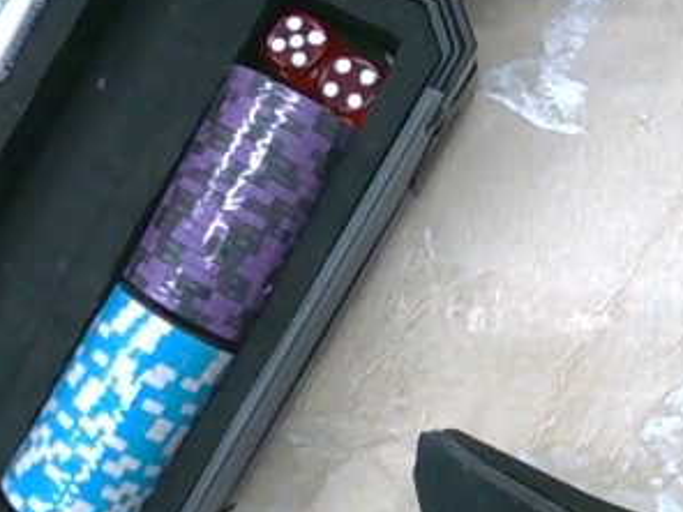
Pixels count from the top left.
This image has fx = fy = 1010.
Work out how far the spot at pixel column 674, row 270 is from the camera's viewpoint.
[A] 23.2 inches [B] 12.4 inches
B
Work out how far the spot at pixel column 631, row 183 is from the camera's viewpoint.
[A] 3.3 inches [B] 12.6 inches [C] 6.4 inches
B
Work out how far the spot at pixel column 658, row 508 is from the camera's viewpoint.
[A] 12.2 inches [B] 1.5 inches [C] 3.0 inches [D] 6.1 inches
A
